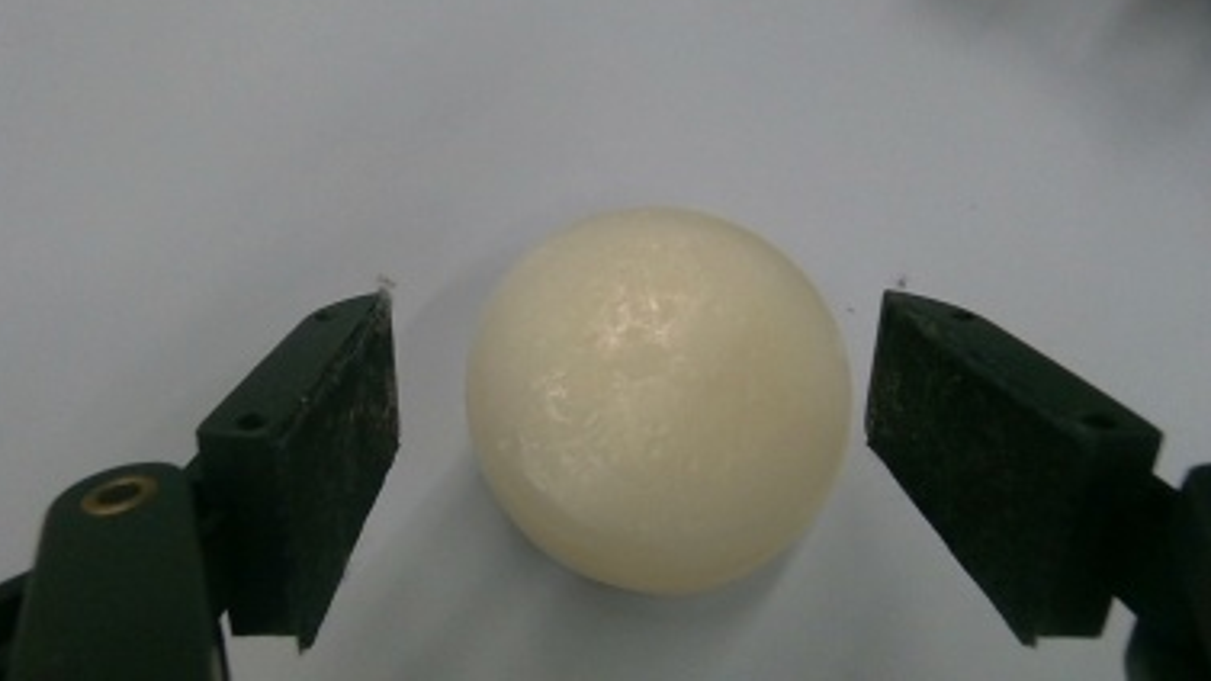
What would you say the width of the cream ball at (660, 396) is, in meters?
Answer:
0.061
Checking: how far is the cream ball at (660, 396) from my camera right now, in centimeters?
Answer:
11.0
